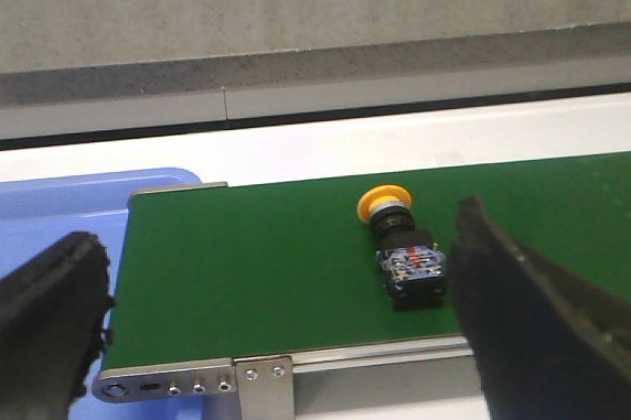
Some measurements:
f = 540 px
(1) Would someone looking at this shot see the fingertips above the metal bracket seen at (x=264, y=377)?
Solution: Yep.
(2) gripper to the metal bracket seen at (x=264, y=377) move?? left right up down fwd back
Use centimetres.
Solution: Approximately 0.6 cm to the left, 17.4 cm down and 15.7 cm forward.
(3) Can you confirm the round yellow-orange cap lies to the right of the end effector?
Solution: Yep.
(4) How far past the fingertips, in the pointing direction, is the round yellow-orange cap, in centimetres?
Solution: 25.5 cm or so.
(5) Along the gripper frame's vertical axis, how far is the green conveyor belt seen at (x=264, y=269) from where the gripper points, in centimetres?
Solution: In the tool frame, the vertical correction needed to align with the green conveyor belt seen at (x=264, y=269) is 13.8 cm down.
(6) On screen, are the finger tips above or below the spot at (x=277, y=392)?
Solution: In the frame, the finger tips are above the spot at (x=277, y=392).
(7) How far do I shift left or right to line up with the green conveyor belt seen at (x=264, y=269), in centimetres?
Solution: For the green conveyor belt: 0.6 cm to the left.
